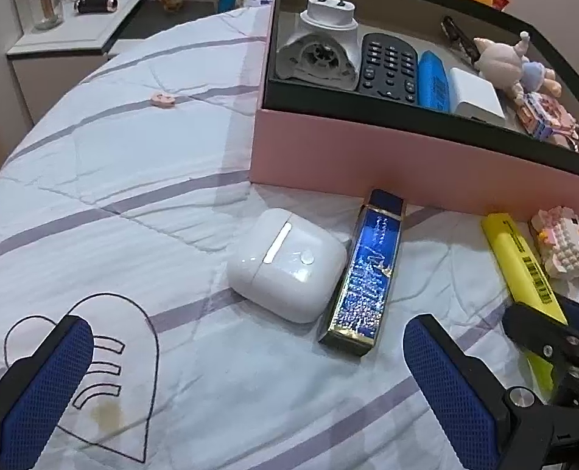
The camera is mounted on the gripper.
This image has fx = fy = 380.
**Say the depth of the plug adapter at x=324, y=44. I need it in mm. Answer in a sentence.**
From where the picture was taken, the plug adapter at x=324, y=44 is about 212 mm away.

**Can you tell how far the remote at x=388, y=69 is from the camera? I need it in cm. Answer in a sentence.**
From the lens, the remote at x=388, y=69 is about 23.3 cm away.

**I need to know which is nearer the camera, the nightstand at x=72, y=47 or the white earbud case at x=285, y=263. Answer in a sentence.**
In this photo, of the nightstand at x=72, y=47 and the white earbud case at x=285, y=263, the one closer to the camera is the white earbud case.

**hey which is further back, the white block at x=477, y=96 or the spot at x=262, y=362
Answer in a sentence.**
Of the pair the white block at x=477, y=96 and the spot at x=262, y=362, the one farther out is the white block at x=477, y=96.

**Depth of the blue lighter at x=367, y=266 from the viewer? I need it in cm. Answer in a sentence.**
The distance from the camera to the blue lighter at x=367, y=266 is 15.2 cm.

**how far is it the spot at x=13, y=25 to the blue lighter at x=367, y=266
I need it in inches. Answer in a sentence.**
Going straight from the spot at x=13, y=25 to the blue lighter at x=367, y=266 covers 42.0 in.

